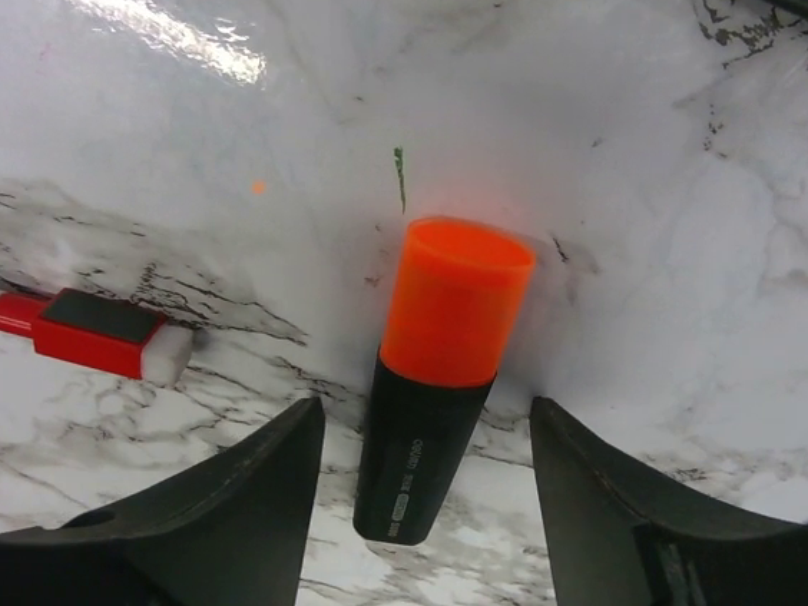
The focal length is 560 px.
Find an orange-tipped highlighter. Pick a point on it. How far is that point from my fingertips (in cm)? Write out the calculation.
Where the fingertips would meet: at (425, 411), depth ≈ 14.9 cm
Orange-tipped highlighter: at (464, 270), depth ≈ 10.8 cm
Ahead = object depth - fingertip depth = 10.8 - 14.9 = -4.1 cm
Right of the fingertips ≈ 0.9 cm
Down from the fingertips ≈ -3.2 cm
Total distance = √(ahead² + right² + down²) = √((-4.1)² + 0.9² + (-3.2)²) = 5.3 cm
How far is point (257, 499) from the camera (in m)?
0.097
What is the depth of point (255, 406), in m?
0.152
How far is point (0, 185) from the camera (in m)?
0.114
